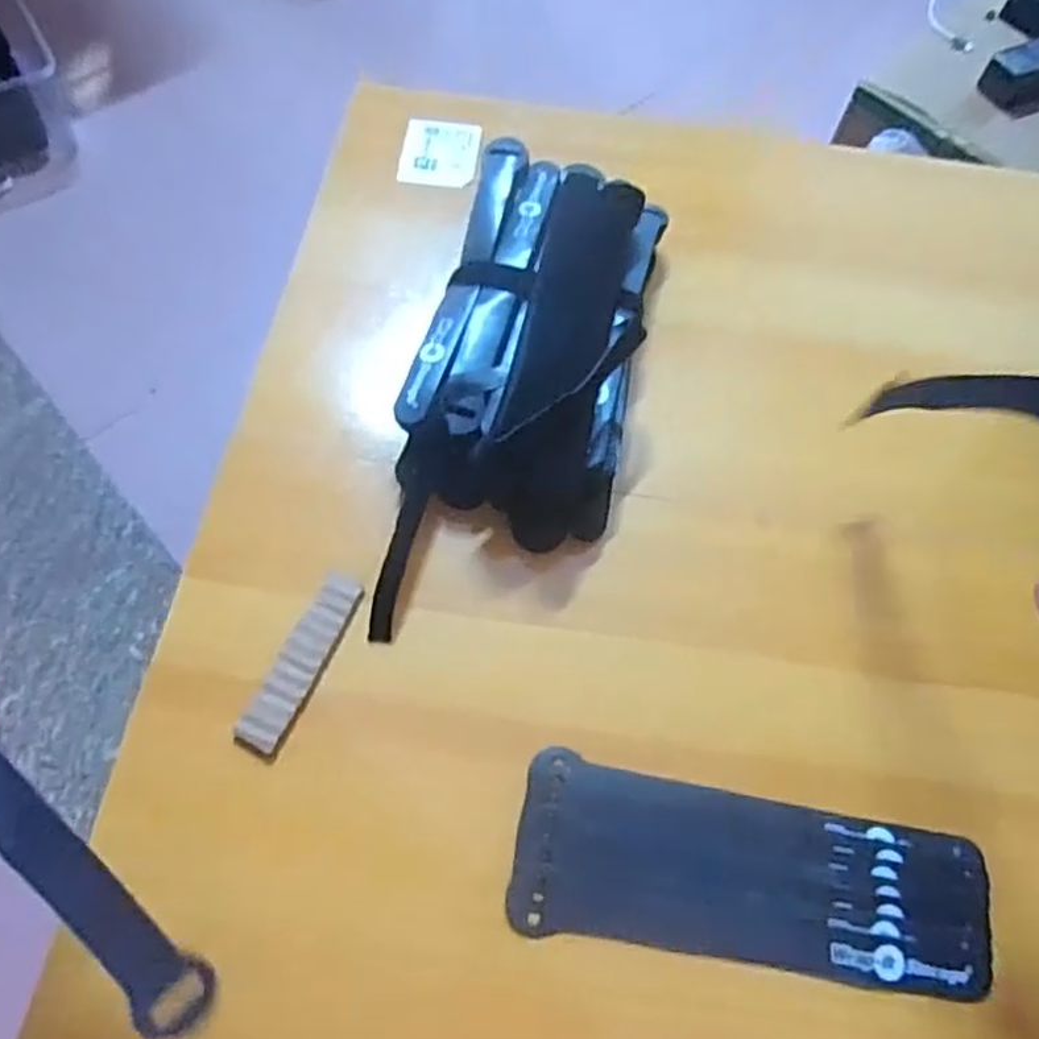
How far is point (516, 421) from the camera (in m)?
0.425
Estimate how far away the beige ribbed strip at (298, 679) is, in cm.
39.0
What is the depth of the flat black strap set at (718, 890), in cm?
36.0
